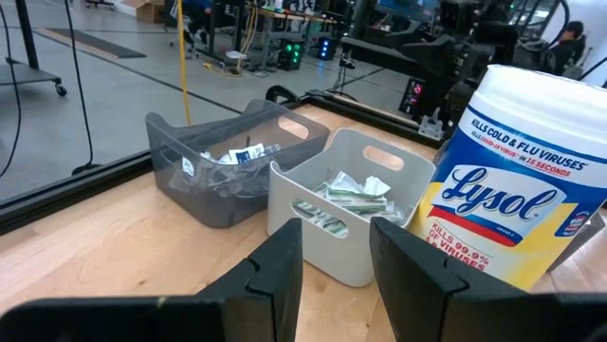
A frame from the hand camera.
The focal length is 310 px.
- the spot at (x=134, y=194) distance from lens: 33.1 centimetres.
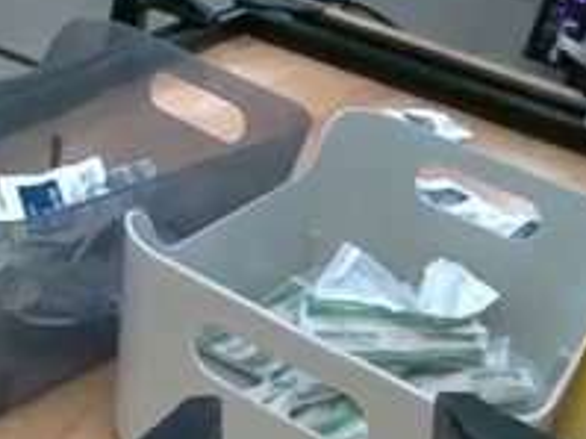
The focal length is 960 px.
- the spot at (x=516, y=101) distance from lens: 74.9 centimetres.
